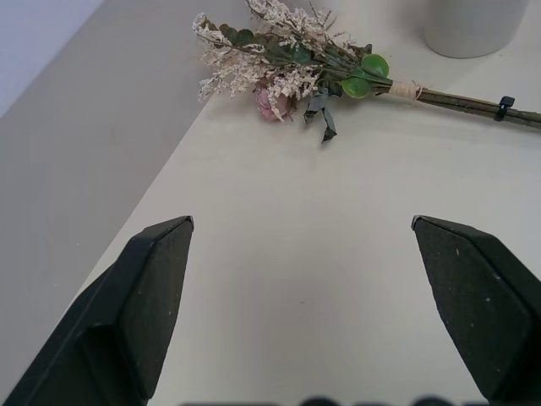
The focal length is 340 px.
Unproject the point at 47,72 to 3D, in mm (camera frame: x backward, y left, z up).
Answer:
(-585, 394, 233)

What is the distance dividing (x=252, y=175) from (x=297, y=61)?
4.43 inches

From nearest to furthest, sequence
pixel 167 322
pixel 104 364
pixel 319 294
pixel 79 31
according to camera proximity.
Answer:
1. pixel 104 364
2. pixel 167 322
3. pixel 319 294
4. pixel 79 31

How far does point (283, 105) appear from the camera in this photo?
0.313 metres

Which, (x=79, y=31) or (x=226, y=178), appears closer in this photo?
(x=226, y=178)

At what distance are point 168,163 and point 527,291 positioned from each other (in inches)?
14.22

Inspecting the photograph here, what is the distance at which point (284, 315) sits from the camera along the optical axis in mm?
259

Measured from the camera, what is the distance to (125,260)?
0.071 m

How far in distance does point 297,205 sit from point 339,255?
6.0cm

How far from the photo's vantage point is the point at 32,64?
562mm

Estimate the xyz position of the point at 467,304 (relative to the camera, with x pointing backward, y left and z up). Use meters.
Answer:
(-0.076, -0.046, -0.023)

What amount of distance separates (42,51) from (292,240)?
0.580m

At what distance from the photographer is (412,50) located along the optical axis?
1.068 feet

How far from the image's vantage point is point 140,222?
0.356 metres

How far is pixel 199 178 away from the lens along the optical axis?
1.159ft

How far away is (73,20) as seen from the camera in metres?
0.591

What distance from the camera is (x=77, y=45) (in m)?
0.593

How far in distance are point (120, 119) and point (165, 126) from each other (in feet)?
0.276

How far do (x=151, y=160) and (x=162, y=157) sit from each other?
0.051ft

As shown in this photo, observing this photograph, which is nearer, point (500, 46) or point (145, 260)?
point (145, 260)

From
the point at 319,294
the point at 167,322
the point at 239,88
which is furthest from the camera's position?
the point at 239,88

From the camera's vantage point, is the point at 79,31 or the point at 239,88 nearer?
the point at 239,88

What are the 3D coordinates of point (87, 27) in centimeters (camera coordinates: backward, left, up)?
(-60.9, 33.7, 32.6)
